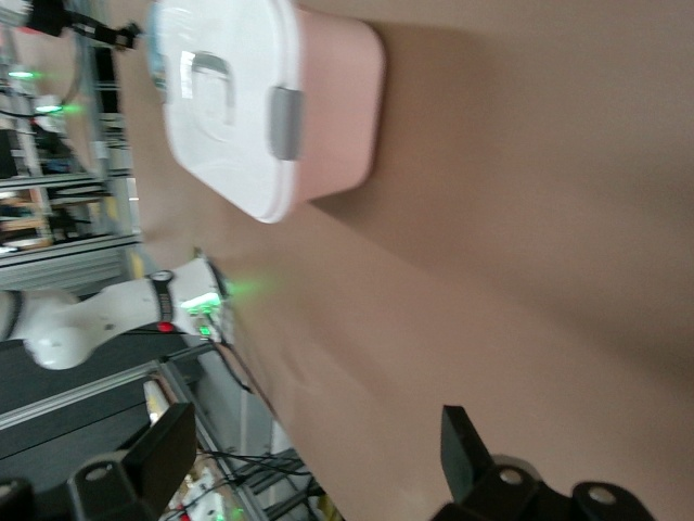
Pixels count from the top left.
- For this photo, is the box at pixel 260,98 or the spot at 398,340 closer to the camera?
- It looks like the box at pixel 260,98 is nearer.
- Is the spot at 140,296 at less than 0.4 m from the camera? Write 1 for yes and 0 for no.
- 0
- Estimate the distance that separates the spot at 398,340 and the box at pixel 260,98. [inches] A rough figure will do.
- Around 14 in, point to point.
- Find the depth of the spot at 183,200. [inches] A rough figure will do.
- It's 43 in away.
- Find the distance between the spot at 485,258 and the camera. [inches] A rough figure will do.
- The depth is 17 in.
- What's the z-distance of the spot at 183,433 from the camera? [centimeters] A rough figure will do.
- Approximately 14 cm.
